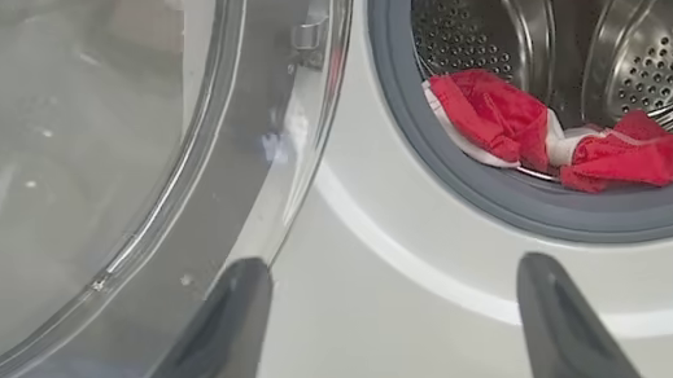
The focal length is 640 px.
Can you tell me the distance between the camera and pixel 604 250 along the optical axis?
1.534 ft

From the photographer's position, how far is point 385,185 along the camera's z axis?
19.12 inches

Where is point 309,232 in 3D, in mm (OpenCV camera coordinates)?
(-21, 34, 503)

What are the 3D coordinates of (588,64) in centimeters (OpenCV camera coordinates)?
(28.4, -14.1, 69.2)

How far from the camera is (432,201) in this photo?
48.4 cm

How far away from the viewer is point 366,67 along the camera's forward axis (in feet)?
1.45

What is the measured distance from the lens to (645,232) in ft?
1.47

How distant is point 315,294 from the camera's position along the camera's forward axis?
1.765 feet

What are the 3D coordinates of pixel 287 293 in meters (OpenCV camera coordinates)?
(-0.041, 0.088, 0.543)

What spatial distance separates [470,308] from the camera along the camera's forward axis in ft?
1.65

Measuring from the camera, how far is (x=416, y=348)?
1.773ft

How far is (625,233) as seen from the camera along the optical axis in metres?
0.45
